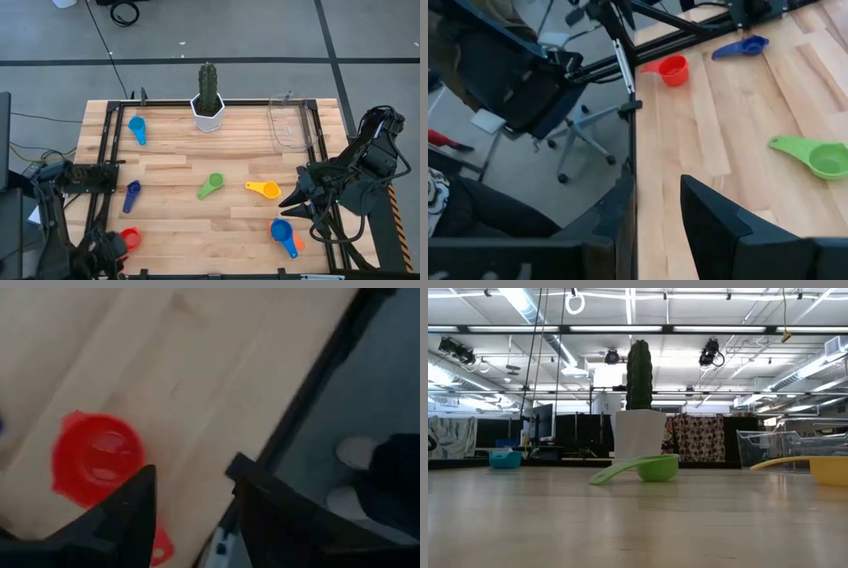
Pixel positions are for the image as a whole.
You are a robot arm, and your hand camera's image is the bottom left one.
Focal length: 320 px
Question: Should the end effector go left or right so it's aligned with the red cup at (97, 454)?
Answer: left

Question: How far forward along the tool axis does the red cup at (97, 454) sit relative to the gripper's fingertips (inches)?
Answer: 6.8 inches

